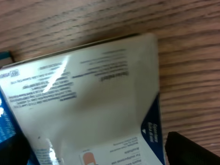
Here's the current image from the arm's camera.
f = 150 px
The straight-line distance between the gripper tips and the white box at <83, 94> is 1.4in.
